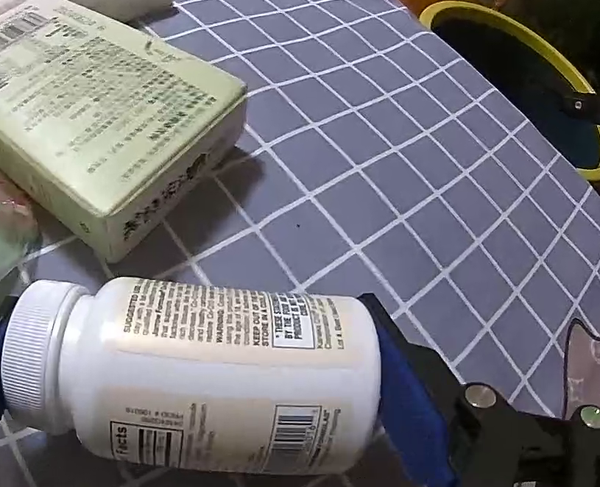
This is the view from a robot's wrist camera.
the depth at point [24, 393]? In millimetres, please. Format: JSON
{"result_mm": 79}

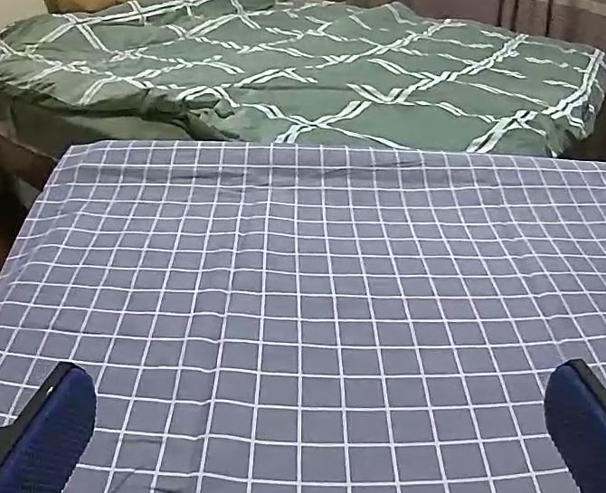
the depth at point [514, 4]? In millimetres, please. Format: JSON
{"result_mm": 2774}

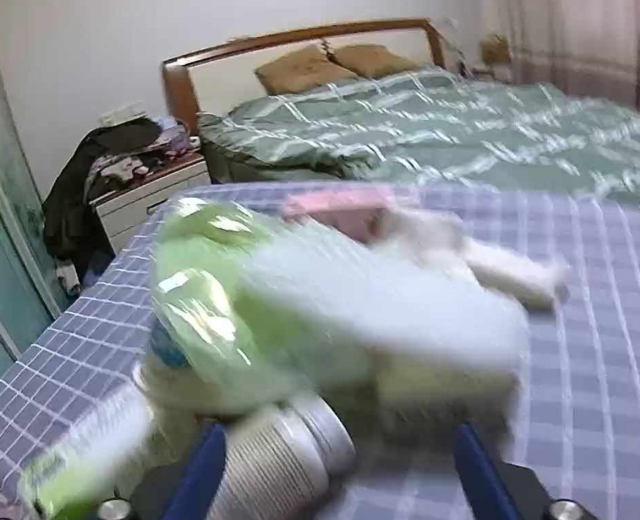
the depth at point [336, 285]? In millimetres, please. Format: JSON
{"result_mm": 201}

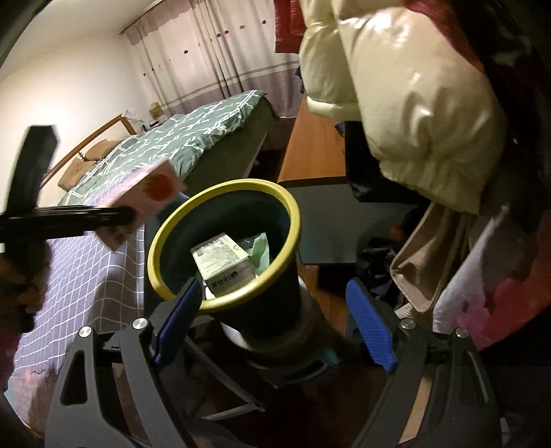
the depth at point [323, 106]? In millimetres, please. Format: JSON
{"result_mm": 215}

